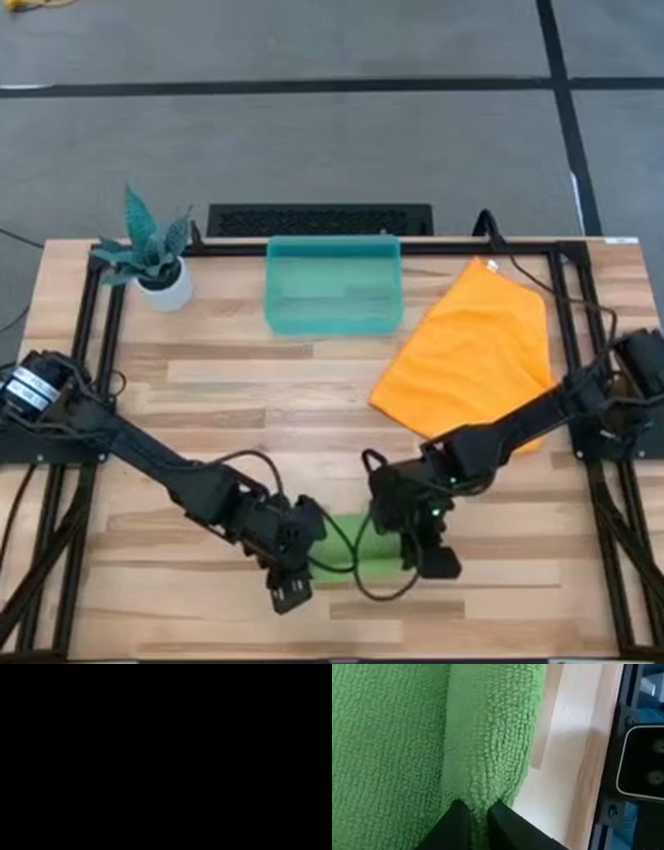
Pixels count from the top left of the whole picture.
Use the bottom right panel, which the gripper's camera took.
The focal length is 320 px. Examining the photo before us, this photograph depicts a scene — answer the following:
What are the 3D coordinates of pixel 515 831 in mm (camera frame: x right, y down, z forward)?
(4, 19, 82)

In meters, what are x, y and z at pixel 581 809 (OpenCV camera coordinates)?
(0.048, 0.032, 0.200)

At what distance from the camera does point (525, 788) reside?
17.1 cm

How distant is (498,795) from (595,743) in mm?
118

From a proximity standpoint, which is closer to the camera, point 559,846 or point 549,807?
point 559,846

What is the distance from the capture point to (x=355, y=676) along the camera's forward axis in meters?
0.11

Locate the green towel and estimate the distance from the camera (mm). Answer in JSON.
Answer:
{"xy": [468, 790], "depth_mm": 102}

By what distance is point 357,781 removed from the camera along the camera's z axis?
10.7 centimetres

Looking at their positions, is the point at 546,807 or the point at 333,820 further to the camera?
the point at 546,807

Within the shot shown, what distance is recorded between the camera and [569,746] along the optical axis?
190 mm

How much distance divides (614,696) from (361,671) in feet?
0.52

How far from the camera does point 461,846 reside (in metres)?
0.07

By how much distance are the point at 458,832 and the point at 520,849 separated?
1.6 cm

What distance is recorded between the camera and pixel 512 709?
4.23 inches

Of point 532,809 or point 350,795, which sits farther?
point 532,809

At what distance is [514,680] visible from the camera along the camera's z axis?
0.358 ft

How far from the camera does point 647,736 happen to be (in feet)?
0.69

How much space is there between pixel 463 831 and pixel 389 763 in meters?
0.05
